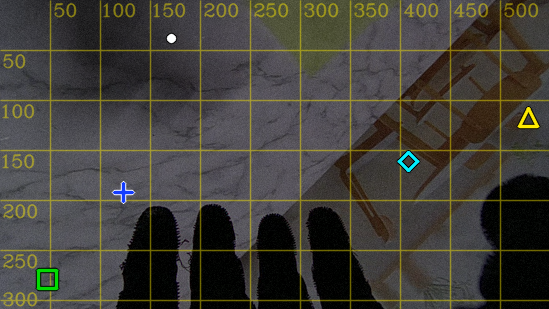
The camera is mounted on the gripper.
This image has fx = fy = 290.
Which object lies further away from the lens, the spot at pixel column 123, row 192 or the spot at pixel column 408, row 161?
The spot at pixel column 408, row 161 lies farther out.
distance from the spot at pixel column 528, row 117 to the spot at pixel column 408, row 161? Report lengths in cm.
Just about 23 cm.
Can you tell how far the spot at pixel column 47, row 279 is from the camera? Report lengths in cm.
The camera is 24 cm from the spot at pixel column 47, row 279.
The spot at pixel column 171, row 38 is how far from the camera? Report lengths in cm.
The depth is 17 cm.
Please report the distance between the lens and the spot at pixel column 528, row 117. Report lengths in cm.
51 cm or so.
